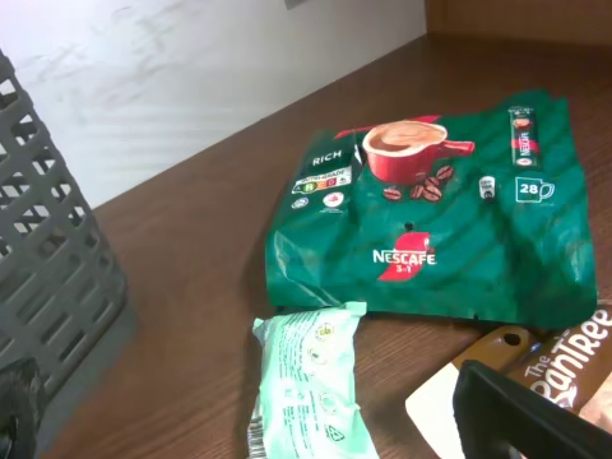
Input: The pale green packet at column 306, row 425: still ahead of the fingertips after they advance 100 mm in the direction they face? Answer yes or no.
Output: No
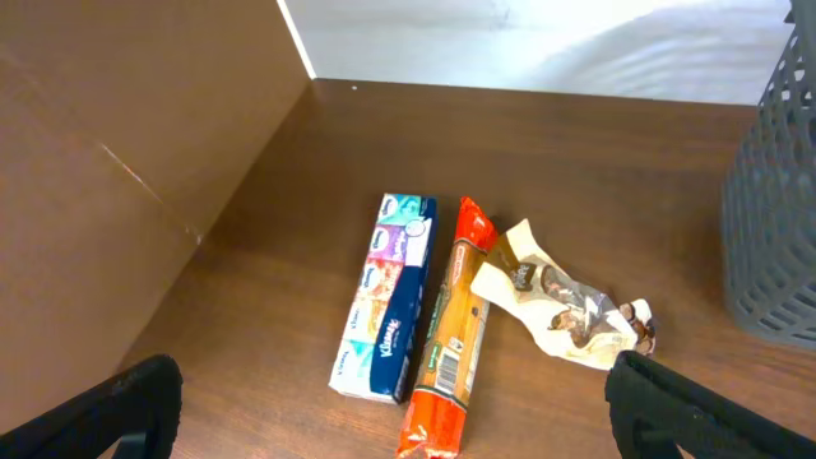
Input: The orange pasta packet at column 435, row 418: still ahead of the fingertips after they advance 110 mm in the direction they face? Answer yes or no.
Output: Yes
